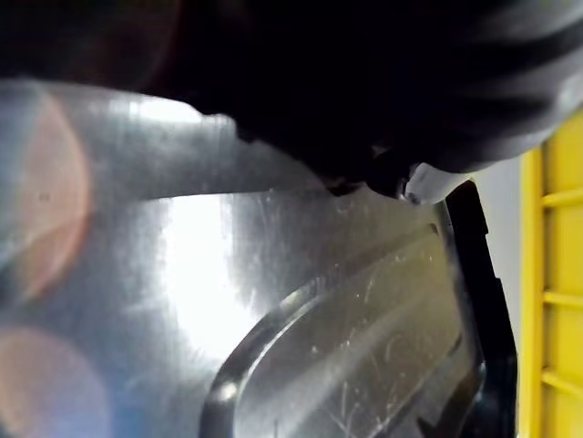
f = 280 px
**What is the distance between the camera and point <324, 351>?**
9 centimetres

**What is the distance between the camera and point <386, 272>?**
11 centimetres

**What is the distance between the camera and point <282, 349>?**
7 centimetres

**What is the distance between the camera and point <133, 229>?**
6 centimetres

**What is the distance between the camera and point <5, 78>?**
4 centimetres

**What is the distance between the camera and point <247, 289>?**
7 centimetres

